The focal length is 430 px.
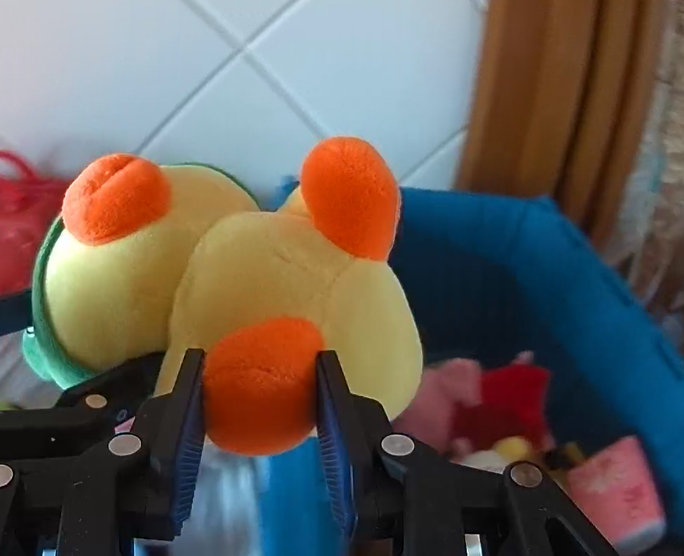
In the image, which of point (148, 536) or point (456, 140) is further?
point (456, 140)

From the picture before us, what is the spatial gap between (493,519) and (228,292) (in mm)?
96

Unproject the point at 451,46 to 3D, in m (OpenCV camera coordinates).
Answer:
(0.213, -0.403, 0.680)

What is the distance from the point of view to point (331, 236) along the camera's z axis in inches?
5.63

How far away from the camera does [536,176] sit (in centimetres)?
79.5

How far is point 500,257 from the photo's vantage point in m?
0.647

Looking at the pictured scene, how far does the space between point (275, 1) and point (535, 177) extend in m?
0.587

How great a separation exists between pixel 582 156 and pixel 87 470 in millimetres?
963

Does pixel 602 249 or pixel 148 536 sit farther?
pixel 602 249

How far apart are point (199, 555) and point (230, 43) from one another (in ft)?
2.379

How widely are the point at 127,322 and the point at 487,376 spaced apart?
1.177 ft

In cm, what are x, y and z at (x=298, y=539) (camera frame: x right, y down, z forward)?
(-2.0, 16.4, 23.5)

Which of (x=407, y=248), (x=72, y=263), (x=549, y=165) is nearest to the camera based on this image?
(x=72, y=263)

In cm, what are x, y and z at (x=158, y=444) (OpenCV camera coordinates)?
(-3.5, 3.4, 7.7)

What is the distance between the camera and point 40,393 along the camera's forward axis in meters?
0.504

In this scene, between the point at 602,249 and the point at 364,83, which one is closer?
the point at 364,83

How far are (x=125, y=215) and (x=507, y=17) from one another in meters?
0.741

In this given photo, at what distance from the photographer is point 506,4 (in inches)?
23.49

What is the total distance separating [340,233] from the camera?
14.3cm

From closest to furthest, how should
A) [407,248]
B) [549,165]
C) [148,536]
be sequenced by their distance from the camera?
[148,536] → [407,248] → [549,165]

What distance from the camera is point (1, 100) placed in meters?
0.542

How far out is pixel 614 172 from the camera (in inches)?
32.91

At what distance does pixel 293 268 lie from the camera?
0.133m
